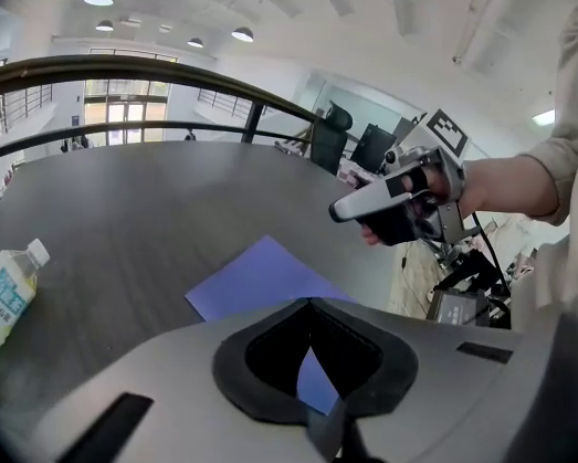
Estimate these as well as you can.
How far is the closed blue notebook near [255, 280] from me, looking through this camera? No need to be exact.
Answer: Along the camera's viewing axis, the closed blue notebook near [255, 280] is 10 inches out.
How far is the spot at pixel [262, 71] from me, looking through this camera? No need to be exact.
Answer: Along the camera's viewing axis, the spot at pixel [262, 71] is 141 inches out.
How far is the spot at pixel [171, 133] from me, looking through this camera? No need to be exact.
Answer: Along the camera's viewing axis, the spot at pixel [171, 133] is 182 inches out.
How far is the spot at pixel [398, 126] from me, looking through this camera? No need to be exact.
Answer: Along the camera's viewing axis, the spot at pixel [398, 126] is 137 inches out.
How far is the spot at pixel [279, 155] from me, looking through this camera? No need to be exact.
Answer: Along the camera's viewing axis, the spot at pixel [279, 155] is 31 inches out.
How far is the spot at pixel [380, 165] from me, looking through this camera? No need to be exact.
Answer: Along the camera's viewing axis, the spot at pixel [380, 165] is 61 inches out.
